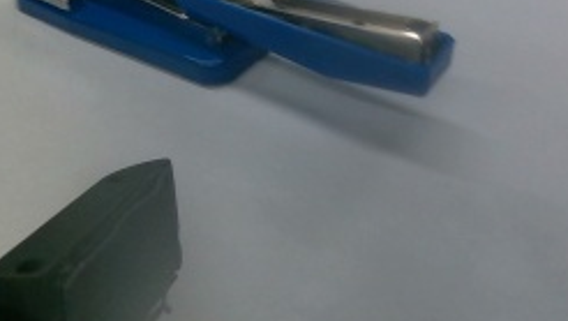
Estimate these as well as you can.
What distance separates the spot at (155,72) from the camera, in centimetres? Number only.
21.9
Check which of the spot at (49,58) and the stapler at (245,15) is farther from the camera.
spot at (49,58)
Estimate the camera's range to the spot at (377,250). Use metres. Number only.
0.151
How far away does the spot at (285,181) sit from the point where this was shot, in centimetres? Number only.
17.3
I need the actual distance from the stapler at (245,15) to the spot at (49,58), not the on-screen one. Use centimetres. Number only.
9.7
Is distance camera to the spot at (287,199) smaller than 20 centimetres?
Yes
